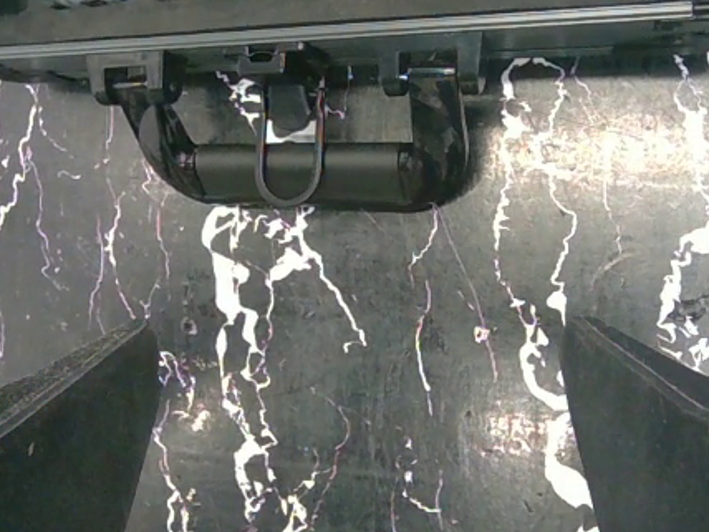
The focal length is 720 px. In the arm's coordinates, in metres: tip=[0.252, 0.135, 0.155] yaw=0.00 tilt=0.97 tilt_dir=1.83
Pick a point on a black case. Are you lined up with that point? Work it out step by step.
Black case: pixel (363, 20)
Spot straight below the gripper: (487, 302)
Error right in the picture ~ -0.030 m
Error up in the picture ~ 0.097 m
Picture right, in the arm's axes = (cos(yaw), sin(yaw)) = (cos(0.00), sin(0.00)) = (1.000, 0.000)
Picture up, in the arm's axes = (-sin(yaw), cos(yaw)) = (0.000, 1.000)
Move = error right * picture right + error up * picture up = -0.030 * (1.000, 0.000) + 0.097 * (0.000, 1.000) = (-0.030, 0.097) m
New position = tip + move = (0.252, 0.135) + (-0.030, 0.097) = (0.222, 0.232) m
Length of the move = sqrt((-0.030)**2 + 0.097**2) = 0.102 m
Lined up (within 0.02 m)? 0.102 >= 0.02, so no
